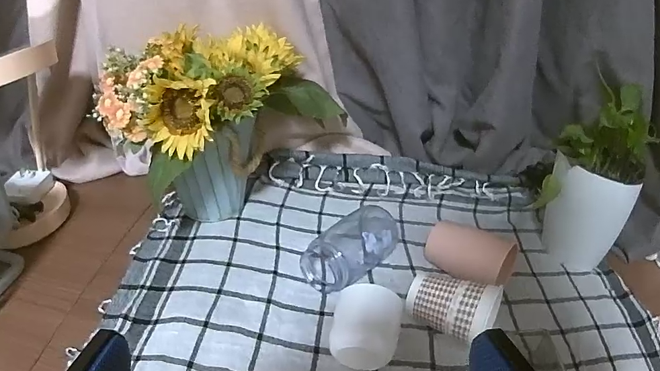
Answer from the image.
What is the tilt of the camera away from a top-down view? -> About 62°
